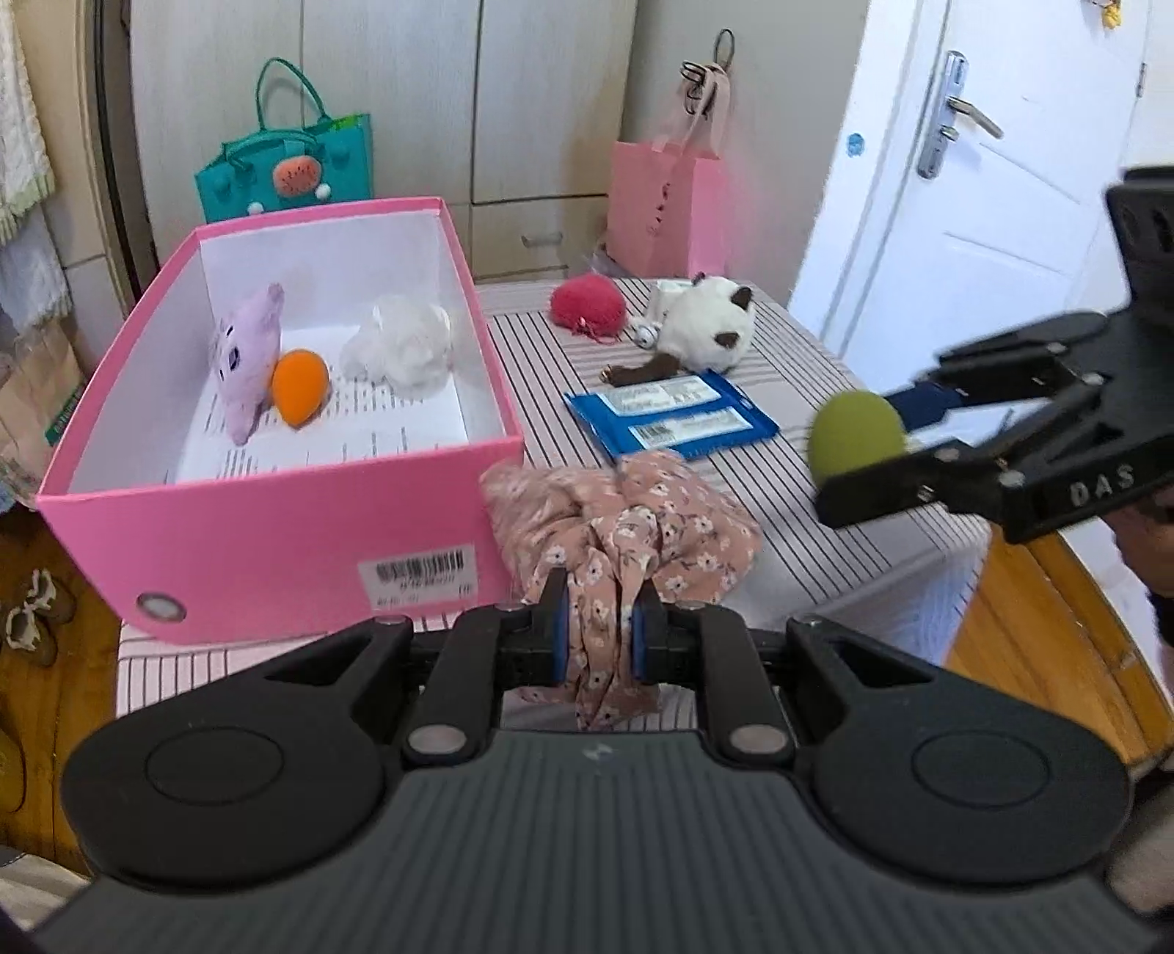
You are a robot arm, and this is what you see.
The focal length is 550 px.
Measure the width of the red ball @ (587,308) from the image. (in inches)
2.6

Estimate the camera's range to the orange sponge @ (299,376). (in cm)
31.7

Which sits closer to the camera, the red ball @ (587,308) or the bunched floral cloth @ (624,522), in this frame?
bunched floral cloth

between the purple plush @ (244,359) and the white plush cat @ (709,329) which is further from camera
white plush cat

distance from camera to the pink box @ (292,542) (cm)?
18.4

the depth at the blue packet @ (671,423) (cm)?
36.0

